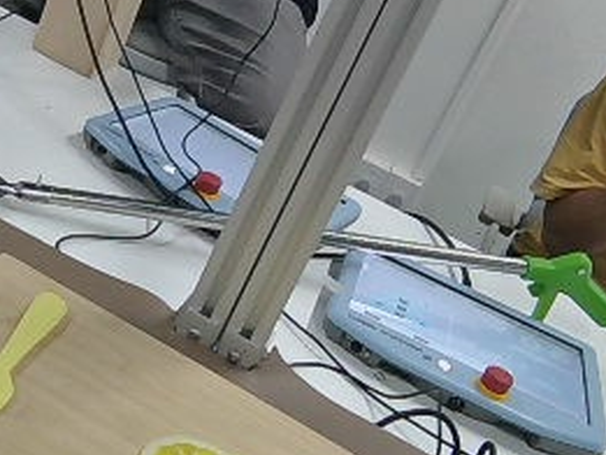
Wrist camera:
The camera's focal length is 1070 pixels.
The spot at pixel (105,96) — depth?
54.4 in
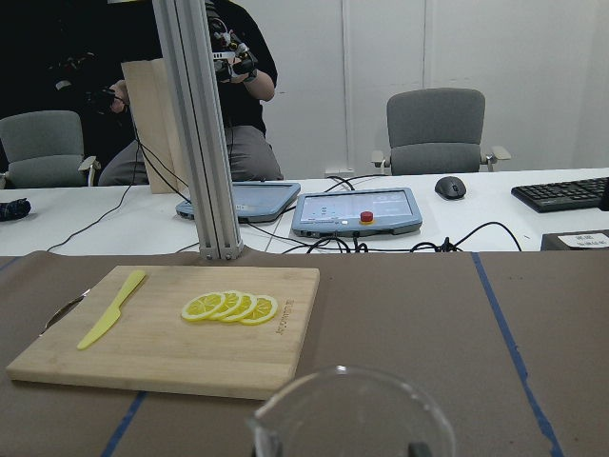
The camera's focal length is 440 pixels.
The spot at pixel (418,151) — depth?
82.1 in
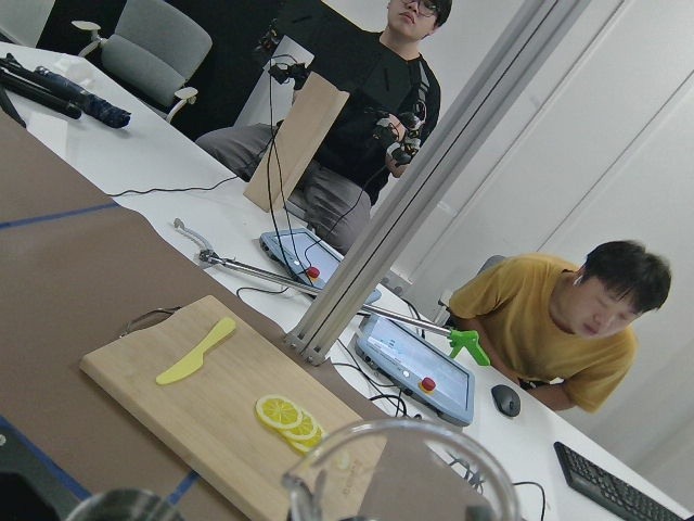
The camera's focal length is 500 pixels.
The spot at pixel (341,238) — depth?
60.7 in
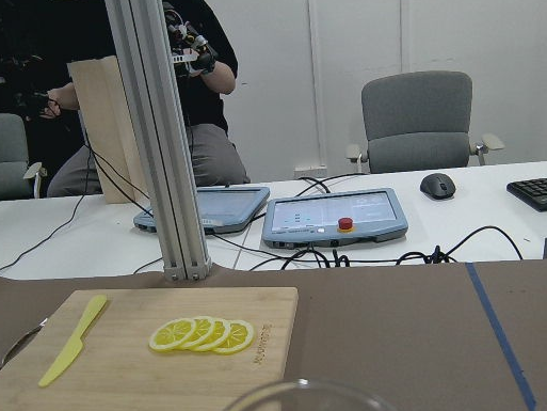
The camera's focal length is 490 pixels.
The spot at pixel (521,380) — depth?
19.0 in
